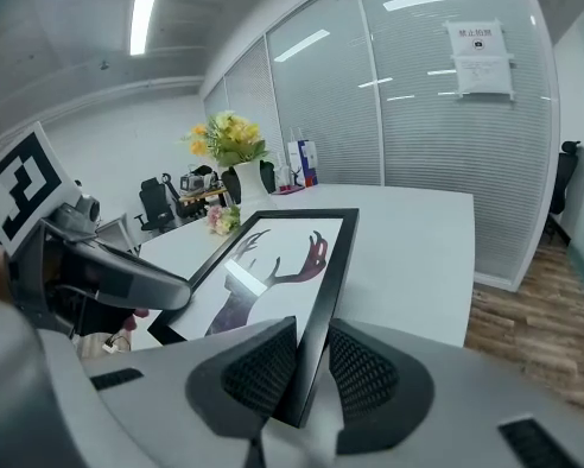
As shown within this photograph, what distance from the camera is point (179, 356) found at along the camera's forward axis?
0.061m

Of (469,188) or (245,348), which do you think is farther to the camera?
(469,188)

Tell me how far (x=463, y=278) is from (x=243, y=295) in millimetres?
309

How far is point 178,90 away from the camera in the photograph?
114.67 inches

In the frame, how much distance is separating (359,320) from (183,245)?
1.943 feet

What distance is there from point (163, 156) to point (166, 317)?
13.816 feet

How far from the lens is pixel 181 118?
310.0cm

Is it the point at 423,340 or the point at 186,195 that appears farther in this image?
the point at 186,195

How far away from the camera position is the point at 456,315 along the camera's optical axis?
0.513 feet

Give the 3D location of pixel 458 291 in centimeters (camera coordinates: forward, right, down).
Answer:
(18.4, 23.4, 8.3)

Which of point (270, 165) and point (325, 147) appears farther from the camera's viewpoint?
point (270, 165)

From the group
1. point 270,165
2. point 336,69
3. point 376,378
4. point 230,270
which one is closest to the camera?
point 376,378

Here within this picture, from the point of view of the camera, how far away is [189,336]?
12.2 cm

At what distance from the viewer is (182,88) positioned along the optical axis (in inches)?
115.45

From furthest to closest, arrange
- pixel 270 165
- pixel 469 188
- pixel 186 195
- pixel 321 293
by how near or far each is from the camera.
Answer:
pixel 186 195
pixel 270 165
pixel 469 188
pixel 321 293

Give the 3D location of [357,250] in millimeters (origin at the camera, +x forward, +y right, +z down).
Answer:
(343, 132, 33)

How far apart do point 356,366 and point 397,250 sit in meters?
0.298

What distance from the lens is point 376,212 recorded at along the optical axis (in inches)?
19.94

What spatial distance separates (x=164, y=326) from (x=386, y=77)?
5.003 feet

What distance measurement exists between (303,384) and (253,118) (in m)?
2.635

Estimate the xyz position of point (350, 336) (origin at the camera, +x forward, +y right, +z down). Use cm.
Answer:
(8.1, 2.9, 5.3)

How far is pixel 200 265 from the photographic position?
420mm

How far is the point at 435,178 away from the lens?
92.4cm
